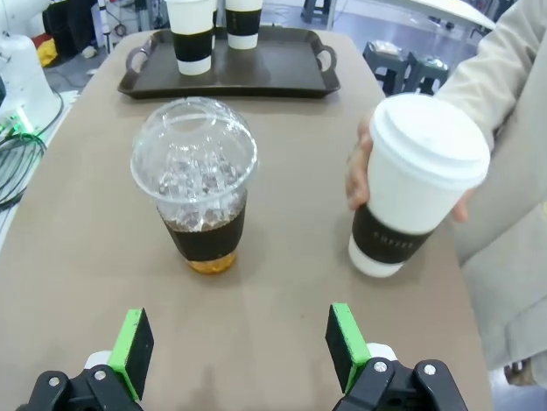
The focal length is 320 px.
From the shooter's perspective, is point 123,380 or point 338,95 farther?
point 338,95

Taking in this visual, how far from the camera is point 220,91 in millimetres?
507

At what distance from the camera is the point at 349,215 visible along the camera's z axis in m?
0.35

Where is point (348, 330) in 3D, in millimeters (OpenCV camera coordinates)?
(27, 44, 105)

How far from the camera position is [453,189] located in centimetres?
17.4

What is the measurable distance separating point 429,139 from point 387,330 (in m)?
0.18

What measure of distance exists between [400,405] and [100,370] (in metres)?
0.09

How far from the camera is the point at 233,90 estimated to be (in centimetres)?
50.4

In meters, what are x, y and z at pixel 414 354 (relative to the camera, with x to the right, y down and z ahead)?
(0.128, 0.133, 0.248)

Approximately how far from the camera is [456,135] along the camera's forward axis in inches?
6.94

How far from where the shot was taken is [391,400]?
7.8cm

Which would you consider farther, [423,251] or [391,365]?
[423,251]

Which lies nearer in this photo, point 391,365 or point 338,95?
point 391,365

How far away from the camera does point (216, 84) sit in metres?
0.51

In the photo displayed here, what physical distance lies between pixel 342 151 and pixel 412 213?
8.92 inches

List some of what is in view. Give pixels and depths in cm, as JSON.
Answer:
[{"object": "lidded paper cup", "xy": [411, 186], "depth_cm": 18.5}]

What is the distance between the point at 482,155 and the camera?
0.550 ft

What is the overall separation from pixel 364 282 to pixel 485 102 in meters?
0.25
